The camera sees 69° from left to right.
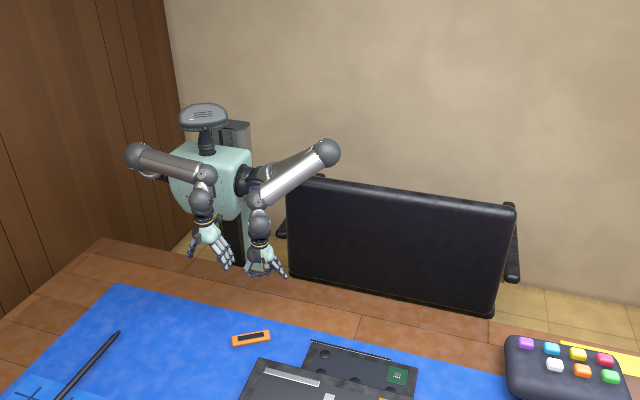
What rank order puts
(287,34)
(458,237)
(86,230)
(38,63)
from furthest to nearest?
(287,34)
(86,230)
(38,63)
(458,237)

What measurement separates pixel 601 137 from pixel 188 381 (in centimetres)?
225.8

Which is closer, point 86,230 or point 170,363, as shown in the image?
point 170,363

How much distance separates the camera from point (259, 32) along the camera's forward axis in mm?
2681

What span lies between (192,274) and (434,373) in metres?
1.01

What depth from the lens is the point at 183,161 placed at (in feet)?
4.88

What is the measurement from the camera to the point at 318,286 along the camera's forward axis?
185.4 centimetres

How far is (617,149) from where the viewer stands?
7.894 feet

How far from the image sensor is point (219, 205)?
1854 millimetres

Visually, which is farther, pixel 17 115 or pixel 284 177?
pixel 17 115

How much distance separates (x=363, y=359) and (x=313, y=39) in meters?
1.79

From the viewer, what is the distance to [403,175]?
9.358ft

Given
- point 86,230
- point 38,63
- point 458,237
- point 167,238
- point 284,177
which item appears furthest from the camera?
point 167,238

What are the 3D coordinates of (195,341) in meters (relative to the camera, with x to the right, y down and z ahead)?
(-0.426, 0.484, 1.603)

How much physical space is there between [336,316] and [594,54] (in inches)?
68.86

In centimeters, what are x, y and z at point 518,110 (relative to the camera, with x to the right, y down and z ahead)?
(104.2, -47.0, 246.0)

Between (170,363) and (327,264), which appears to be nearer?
(170,363)

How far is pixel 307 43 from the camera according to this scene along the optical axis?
262.7 centimetres

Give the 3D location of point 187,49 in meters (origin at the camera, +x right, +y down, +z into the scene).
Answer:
(-0.813, -0.923, 2.875)

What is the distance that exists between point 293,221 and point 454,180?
1147mm

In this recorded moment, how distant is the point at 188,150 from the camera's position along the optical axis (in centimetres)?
186.1

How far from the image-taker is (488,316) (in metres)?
2.10

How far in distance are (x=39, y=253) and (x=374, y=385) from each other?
1.70 m
